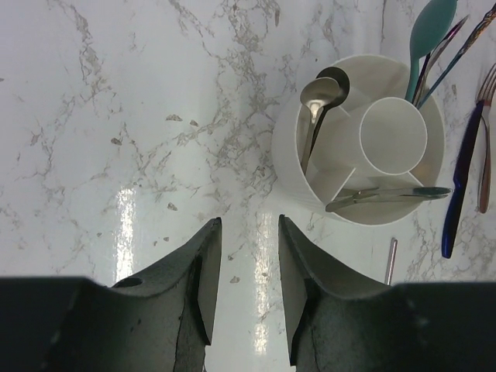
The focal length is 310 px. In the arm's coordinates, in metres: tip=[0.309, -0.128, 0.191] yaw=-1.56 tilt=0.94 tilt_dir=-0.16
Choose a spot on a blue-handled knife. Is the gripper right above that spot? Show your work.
Blue-handled knife: at (460, 177)
Where the gripper would land: (212, 211)
Offset right in the image ≈ 0.321 m
Offset up in the image ≈ 0.039 m
Image right, in the arm's axes = (cos(yaw), sin(yaw)) = (cos(-1.56), sin(-1.56)) = (0.011, -1.000)
Image up, in the arm's axes = (-sin(yaw), cos(yaw)) = (1.000, 0.011)
Move = offset right * image right + offset up * image up = 0.321 * (0.011, -1.000) + 0.039 * (1.000, 0.011) = (0.043, -0.321) m
New position = tip + move = (0.309, -0.128) + (0.043, -0.321) = (0.352, -0.449) m
Distance to move = sqrt(0.043^2 + (-0.321)^2) = 0.324 m
Lined up (within 0.02 m)? 0.324 >= 0.02, so no
